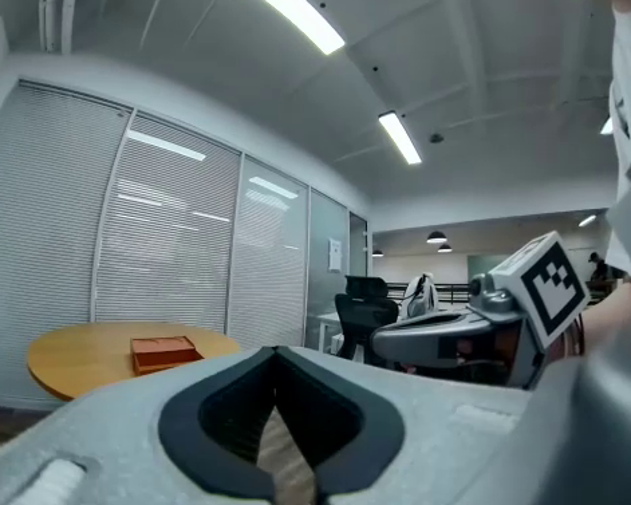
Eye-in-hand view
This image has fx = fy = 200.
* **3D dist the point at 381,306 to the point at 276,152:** 209 cm
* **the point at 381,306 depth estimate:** 142 cm
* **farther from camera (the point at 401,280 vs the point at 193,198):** The point at 401,280
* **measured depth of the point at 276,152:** 233 cm
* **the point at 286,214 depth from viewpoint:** 238 cm
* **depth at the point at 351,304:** 158 cm
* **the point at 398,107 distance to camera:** 279 cm
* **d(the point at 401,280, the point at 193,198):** 580 cm
